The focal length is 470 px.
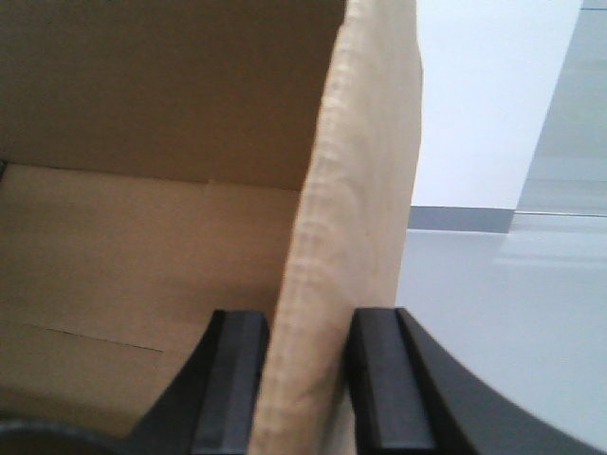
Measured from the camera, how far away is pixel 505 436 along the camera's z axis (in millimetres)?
62

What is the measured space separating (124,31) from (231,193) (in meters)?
0.16

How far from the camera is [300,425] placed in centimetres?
7.7

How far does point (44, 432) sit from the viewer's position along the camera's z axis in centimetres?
4.6

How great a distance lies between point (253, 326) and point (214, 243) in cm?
27.1

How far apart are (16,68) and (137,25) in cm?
10.1

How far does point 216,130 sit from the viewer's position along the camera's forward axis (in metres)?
0.30

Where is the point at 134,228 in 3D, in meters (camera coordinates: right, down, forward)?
(-0.132, 0.014, 0.370)

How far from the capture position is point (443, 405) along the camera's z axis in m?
0.07

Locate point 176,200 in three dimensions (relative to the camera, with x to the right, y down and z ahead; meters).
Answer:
(-0.099, -0.009, 0.373)

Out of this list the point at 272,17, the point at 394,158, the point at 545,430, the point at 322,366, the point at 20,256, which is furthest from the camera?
the point at 20,256

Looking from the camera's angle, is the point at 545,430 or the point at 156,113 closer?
the point at 545,430

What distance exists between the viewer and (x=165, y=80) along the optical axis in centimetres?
25.7

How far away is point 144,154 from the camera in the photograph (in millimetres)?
338

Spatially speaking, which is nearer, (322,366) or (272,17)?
(322,366)

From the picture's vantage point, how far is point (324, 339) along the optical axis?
0.09 m

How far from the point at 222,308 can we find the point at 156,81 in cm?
16.4

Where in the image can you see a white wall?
[475,96]
